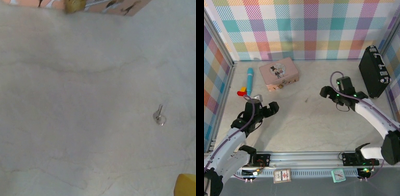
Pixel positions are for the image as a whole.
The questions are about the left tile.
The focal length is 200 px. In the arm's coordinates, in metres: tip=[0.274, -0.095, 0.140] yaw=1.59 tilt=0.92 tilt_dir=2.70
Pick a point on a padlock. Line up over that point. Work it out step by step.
Padlock: at (74, 1)
Spot straight below the gripper: (6, 182)
Gap right in the picture ≈ 0.052 m
Gap up in the picture ≈ 0.210 m
Picture right, in the arm's axes = (cos(yaw), sin(yaw)) = (cos(1.59), sin(1.59)) = (-0.019, 1.000)
Picture up, in the arm's axes = (-sin(yaw), cos(yaw)) = (-1.000, -0.019)
Move = gap right · picture right + gap up · picture up = 0.052 · (-0.019, 1.000) + 0.210 · (-1.000, -0.019) = (-0.211, 0.048) m
Target = tip + move = (0.274, -0.095) + (-0.211, 0.048) = (0.063, -0.047) m
Distance to move = √((-0.211)² + 0.048²) = 0.216 m
Lined up before moving (within 0.02 m)? 0.216 ≥ 0.02, so no
